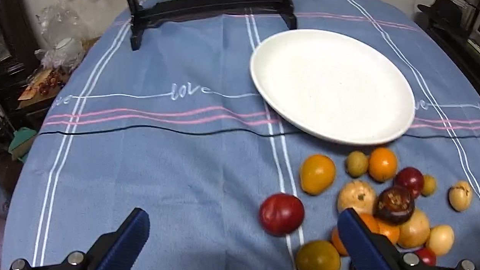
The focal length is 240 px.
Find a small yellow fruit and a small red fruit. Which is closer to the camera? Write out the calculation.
Small yellow fruit: at (318, 171), depth: about 22.6 cm
Small red fruit: at (281, 211), depth: about 19.7 cm
Depths: 19.7 < 22.6
Closer: small red fruit
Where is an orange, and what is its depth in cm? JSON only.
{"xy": [383, 163], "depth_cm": 22.8}
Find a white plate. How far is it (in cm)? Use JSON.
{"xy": [326, 82], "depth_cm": 33.7}
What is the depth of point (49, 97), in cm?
78.2
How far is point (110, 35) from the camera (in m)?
0.452
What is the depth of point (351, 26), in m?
0.450
